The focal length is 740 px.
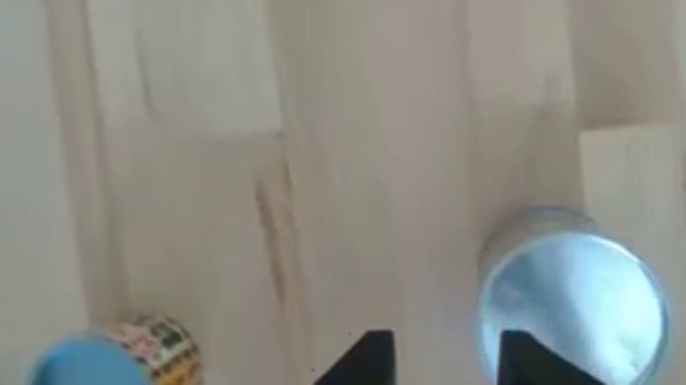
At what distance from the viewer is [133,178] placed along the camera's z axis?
388mm

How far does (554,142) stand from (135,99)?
0.690ft

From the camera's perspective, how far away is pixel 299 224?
14.60 inches

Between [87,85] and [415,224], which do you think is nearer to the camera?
[415,224]

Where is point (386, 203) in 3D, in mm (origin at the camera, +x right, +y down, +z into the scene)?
(22, 6, 361)

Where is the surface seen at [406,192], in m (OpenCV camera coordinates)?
(0.031, 0.000, 0.359)

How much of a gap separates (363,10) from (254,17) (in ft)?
0.179

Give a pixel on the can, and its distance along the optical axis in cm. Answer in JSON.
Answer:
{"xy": [575, 308], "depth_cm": 25.4}

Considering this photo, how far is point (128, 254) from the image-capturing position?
391mm

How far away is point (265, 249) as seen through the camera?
376 mm

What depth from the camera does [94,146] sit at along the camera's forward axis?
15.38 inches

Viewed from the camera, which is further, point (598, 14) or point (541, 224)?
point (598, 14)

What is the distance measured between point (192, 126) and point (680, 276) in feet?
0.815

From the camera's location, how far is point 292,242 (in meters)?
0.372

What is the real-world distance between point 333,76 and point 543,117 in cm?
10.2

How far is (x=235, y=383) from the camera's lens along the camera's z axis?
38.4 cm

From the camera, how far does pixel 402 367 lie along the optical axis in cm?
36.5

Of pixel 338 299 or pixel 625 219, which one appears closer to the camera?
pixel 625 219
